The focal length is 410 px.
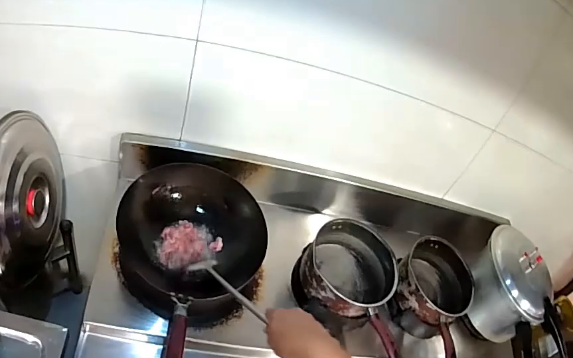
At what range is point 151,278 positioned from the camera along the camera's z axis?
2.676ft

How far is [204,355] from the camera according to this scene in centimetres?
82.0

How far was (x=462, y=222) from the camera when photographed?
1.377 meters

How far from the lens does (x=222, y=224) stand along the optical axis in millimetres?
906

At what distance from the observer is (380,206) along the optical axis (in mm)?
1316

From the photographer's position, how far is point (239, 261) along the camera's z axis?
2.796 feet

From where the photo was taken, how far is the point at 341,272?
3.438ft

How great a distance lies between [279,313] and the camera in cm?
56.9

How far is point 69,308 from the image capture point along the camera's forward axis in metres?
1.375
